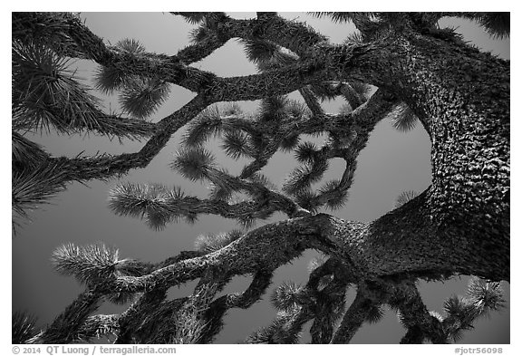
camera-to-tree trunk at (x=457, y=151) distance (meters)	1.67
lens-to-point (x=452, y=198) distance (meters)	1.65
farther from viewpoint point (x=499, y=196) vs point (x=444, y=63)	point (x=444, y=63)
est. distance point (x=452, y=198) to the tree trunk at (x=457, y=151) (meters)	0.20
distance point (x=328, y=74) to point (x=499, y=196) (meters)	1.11
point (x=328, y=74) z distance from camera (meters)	2.25
